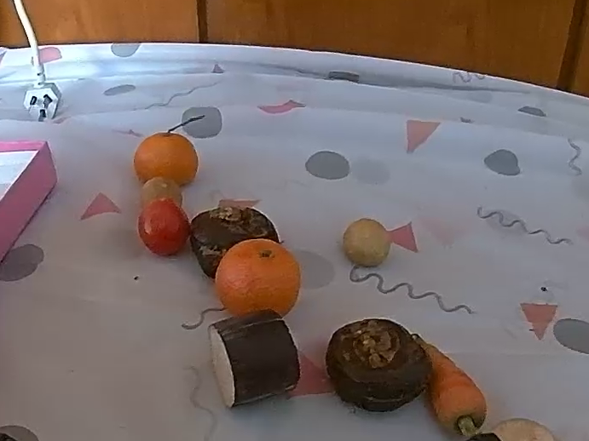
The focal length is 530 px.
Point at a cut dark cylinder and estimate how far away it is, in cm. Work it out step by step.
Location: (256, 359)
Edges: (246, 316), (264, 399)
Size in pixels = √((264 − 246)² + (399 − 316)²) = 85 px
Actual size ≈ 3.2 cm
Distance from the camera = focal length × actual size ÷ size in pixels = 530 × 3.2 ÷ 85 = 20.0 cm
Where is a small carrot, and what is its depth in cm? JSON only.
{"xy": [456, 389], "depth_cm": 19.1}
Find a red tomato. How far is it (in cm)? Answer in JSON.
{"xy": [164, 227], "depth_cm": 26.8}
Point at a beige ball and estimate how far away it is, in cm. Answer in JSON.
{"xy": [366, 242], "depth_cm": 26.8}
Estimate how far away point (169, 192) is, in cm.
29.3
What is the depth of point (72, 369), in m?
0.216
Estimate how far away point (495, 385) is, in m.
0.211
